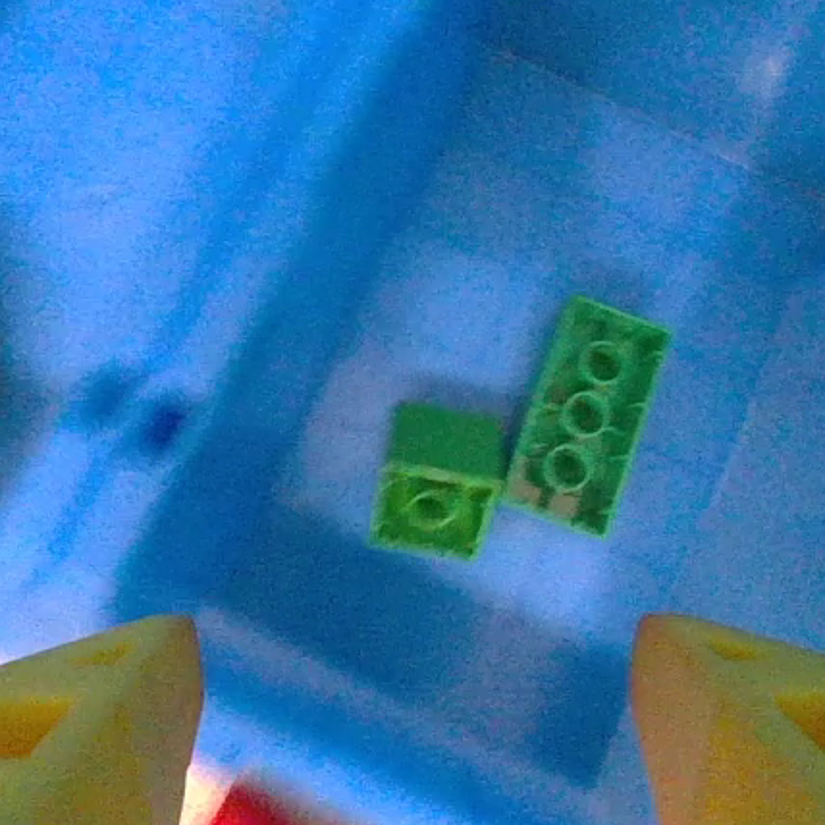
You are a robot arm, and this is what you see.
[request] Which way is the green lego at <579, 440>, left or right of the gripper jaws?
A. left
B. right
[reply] B.
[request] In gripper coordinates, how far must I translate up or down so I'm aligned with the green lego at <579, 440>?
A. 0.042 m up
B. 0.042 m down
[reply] B.
